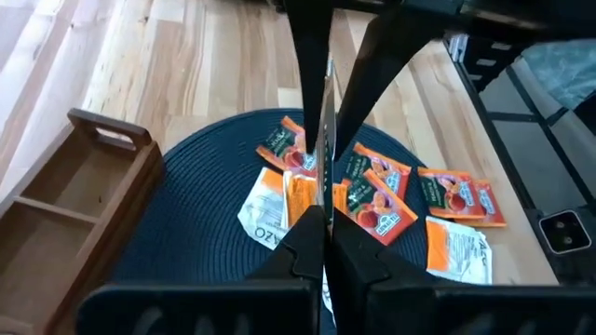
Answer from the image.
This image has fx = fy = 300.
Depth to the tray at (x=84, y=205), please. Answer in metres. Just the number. 0.272
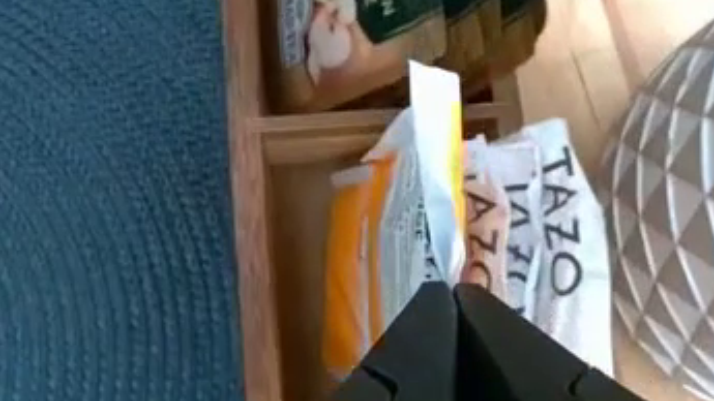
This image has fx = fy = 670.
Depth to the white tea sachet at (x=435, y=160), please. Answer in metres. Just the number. 0.110
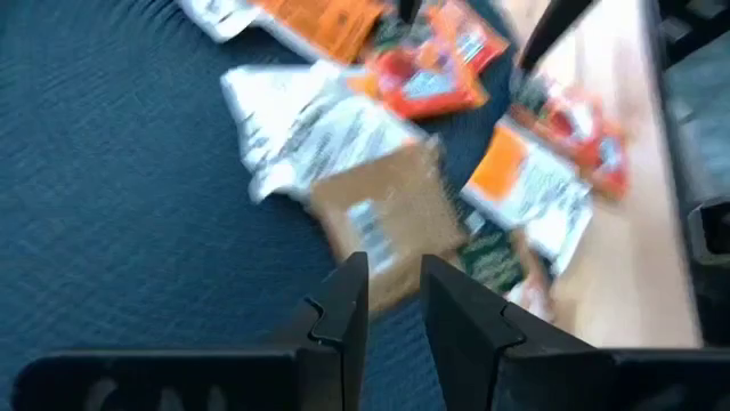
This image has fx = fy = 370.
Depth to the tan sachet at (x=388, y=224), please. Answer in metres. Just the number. 0.177
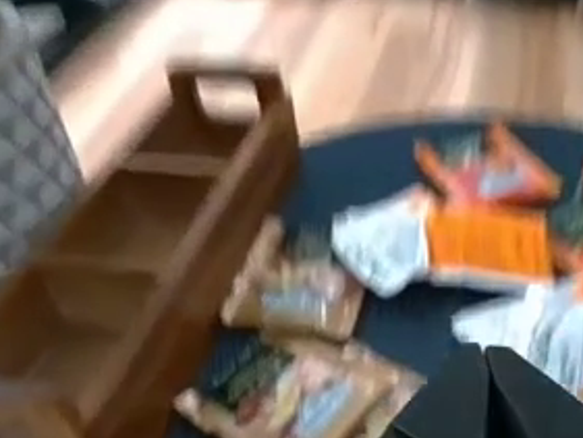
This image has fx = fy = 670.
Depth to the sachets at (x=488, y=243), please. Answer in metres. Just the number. 0.348
